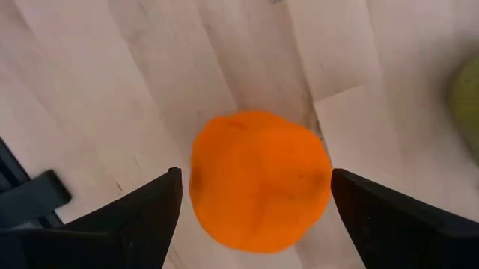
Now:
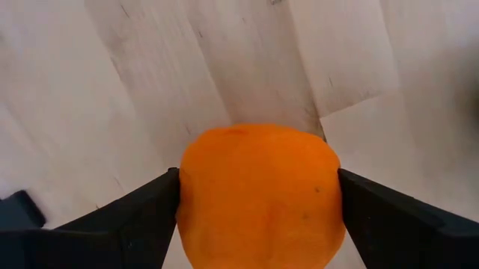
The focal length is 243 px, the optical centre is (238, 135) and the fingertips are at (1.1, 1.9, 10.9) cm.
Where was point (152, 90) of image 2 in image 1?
[167, 79]
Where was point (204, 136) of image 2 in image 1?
[210, 126]
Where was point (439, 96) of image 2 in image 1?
[415, 84]
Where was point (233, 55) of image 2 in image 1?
[238, 47]
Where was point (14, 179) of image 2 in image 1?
[42, 160]
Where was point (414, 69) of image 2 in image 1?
[393, 62]
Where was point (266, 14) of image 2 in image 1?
[267, 12]
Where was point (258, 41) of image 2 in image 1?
[260, 36]
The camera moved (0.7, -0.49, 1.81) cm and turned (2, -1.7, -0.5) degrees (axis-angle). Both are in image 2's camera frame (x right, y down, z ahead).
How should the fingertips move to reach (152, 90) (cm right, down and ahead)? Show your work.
Match in image 1: (167, 79)
Lens distortion: small
Corrected for the turn = (167, 79) rotated by (-2, 1.7, 0.5) degrees = (176, 88)
Parallax in x = 176 − 152 = 24 px
Pixels from centre = 176 − 238 = -62 px
Depth = (focal length × move right − pixels from centre × move ahead) / parallax = (243 × 0.7 − (-62) × 1.81) / 24 = (170.1 − (-112.22)) / 24 = 282.32 / 24 = 11.8 cm
Right of the camera = (x − centre x) × depth / focal length = (152 − 238) × 11.8 / 243 = -4.2 cm
Down from the camera = (y − centre y) × depth / focal length = (90 − 135) × 11.8 / 243 = -2.2 cm
From the fingertips = (right, down, depth) − fingertips = (-4.2, -2.2, 11.8) − (1.1, 1.9, 10.9) = (-5.3, -4.1, 0.9) cm
Between the fingers? no
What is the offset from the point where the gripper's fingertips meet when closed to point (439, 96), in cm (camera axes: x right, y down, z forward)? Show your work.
Match in image 1: (415, 84)
Lens distortion: small
Corrected for the turn = (415, 84) rotated by (-2, 1.7, 0.5) degrees = (425, 93)
Parallax in x = 425 − 439 = -14 px
Pixels from centre = 425 − 238 = 187 px
Depth = (focal length × move right − pixels from centre × move ahead) / parallax = (243 × 0.7 − 187 × 1.81) / (-14) = (170.1 − 338.47) / (-14) = -168.37 / (-14) = 12.0 cm
Right of the camera ≈ 10.1 cm
Down from the camera ≈ -2.0 cm
From the fingertips = (right, down, depth) − fingertips = (10.1, -2.0, 12.0) − (1.1, 1.9, 10.9) = (9.0, -3.9, 1.1) cm
Between the fingers? no
